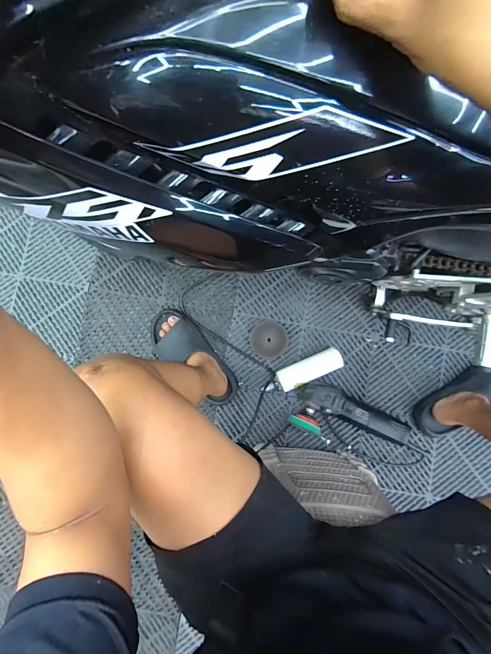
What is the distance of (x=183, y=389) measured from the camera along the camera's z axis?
491mm

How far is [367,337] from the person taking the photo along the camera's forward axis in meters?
0.857

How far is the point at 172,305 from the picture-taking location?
34.19 inches

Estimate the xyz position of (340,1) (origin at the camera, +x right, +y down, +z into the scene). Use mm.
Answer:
(47, -162, 156)

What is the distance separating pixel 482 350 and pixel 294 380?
413mm

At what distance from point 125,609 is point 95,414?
0.137 m

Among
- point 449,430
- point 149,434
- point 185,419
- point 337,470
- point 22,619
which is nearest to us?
point 22,619

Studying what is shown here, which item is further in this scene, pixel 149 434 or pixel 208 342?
pixel 208 342

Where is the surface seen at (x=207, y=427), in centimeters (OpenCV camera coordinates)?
(-4.9, 13.1, 40.7)

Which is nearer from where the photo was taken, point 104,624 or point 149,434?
point 104,624

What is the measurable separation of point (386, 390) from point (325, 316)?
258 mm

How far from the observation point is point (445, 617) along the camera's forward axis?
1.162ft

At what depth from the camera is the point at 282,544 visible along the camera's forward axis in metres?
0.373

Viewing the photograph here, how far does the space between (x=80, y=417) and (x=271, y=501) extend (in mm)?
282

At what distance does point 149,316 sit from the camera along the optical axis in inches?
34.23

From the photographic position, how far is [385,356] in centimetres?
85.2

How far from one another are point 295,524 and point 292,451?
35.9 cm

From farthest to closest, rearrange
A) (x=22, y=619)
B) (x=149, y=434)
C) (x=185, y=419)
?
(x=185, y=419) → (x=149, y=434) → (x=22, y=619)

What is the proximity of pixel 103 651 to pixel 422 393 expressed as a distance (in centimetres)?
86.0

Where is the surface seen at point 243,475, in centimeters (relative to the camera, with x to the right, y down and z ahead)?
(-0.3, 18.8, 39.9)

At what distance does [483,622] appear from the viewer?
1.172ft

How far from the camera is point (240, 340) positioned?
0.854m

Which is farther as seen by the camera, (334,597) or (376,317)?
(376,317)
